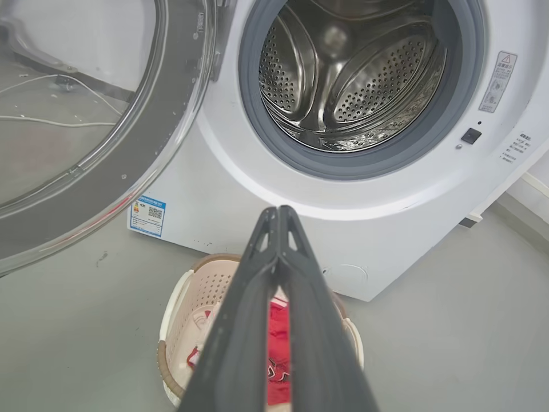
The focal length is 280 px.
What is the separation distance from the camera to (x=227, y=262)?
52.4cm

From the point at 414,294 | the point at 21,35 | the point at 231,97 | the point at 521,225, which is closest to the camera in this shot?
the point at 21,35

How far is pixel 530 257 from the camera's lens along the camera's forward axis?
1.25 meters

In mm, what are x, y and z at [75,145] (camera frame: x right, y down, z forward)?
(-193, -58, 273)

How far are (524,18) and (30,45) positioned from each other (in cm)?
51.6

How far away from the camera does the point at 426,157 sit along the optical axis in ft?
1.51

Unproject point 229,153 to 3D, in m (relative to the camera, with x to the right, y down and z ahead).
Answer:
(-0.080, -0.093, 0.496)

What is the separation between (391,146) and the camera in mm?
478

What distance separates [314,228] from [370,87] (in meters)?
0.44

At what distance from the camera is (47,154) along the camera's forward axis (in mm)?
257

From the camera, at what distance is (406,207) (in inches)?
19.98

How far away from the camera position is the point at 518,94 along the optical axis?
37.1 cm

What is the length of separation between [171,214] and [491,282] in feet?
3.72

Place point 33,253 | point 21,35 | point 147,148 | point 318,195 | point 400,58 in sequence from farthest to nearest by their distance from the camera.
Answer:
1. point 400,58
2. point 318,195
3. point 147,148
4. point 33,253
5. point 21,35

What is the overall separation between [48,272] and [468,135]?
31.03 inches

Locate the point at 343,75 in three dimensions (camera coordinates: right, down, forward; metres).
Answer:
(0.184, -0.347, 0.732)

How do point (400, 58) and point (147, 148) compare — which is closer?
point (147, 148)

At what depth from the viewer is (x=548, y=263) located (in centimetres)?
126.2

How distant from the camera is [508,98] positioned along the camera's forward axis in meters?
0.38

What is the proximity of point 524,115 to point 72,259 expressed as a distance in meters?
0.83

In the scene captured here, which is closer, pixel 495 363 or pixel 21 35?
pixel 21 35

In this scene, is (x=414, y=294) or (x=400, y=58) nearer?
(x=400, y=58)

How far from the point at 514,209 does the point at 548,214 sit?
6.27 inches
